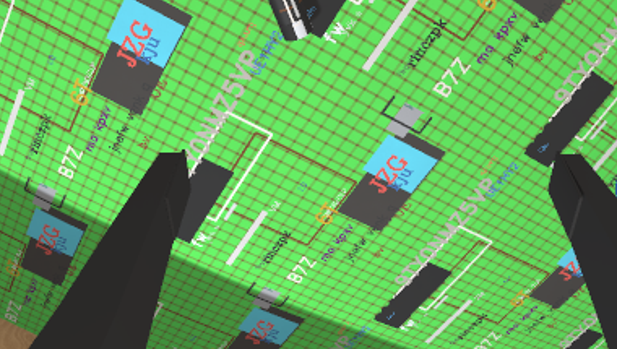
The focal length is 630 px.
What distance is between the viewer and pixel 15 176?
62.9cm

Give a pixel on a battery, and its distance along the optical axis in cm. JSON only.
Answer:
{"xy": [288, 8], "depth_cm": 49.9}

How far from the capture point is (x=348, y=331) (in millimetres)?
759

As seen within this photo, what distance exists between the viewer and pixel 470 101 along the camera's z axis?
577 mm

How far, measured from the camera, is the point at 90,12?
0.53m

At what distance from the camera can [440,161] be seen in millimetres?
616
